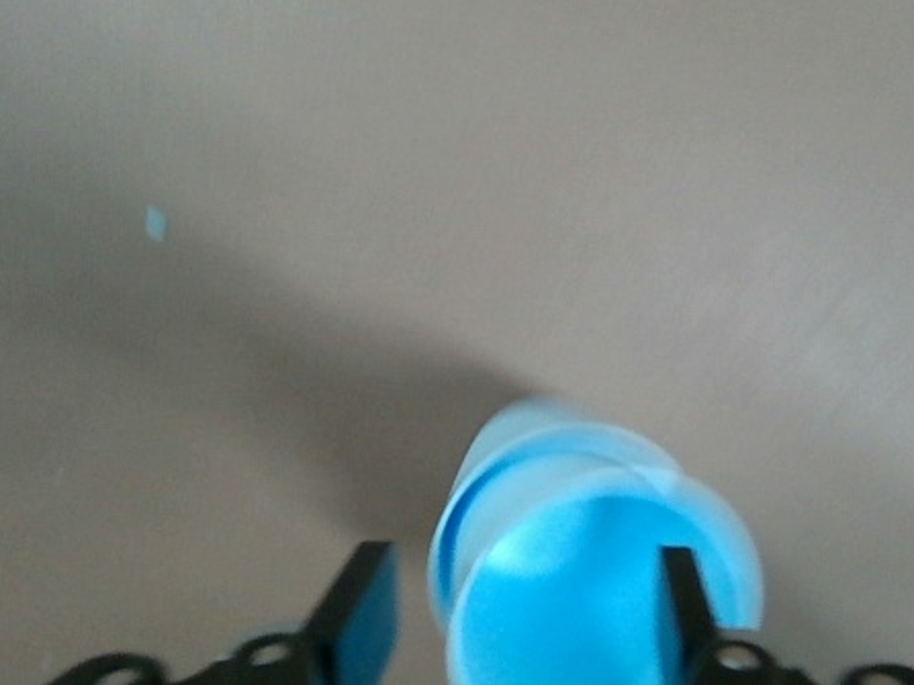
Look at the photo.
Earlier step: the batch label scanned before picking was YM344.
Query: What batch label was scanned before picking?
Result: Batch label YM344
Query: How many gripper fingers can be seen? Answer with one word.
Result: Two
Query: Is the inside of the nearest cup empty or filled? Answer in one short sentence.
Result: The nearest cup looks empty.
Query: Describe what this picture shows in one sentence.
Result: A robot gripper's two black and blue fingers reach toward light blue cups, one nested in another, above a plain greyish-brown surface with a small pale blue patch on it.
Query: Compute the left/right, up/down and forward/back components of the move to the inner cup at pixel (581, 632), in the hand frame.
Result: 0 inches to the right; 2 inches down; 3 inches forward
